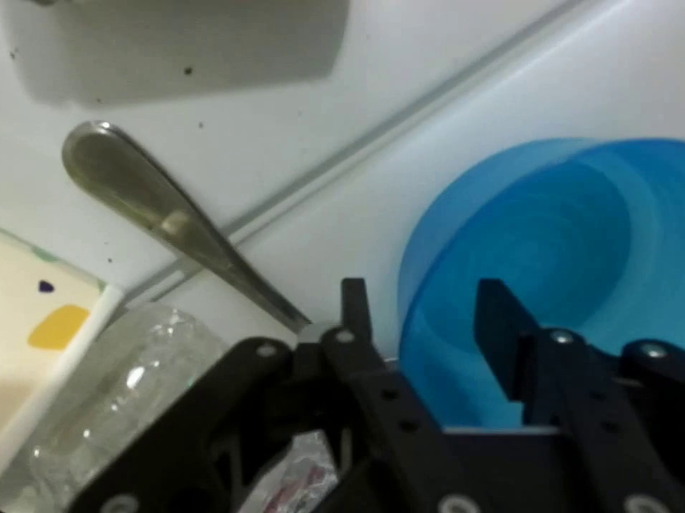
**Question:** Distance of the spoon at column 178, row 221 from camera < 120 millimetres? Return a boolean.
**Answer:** false

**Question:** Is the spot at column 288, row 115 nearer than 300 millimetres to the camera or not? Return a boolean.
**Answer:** true

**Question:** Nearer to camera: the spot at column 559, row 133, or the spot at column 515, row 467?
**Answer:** the spot at column 515, row 467

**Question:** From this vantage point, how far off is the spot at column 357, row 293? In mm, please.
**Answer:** 152 millimetres

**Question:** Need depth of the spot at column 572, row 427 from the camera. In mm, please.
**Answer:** 89 millimetres

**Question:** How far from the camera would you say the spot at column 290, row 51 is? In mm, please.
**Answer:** 164 millimetres

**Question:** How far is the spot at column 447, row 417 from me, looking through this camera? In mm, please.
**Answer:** 193 millimetres

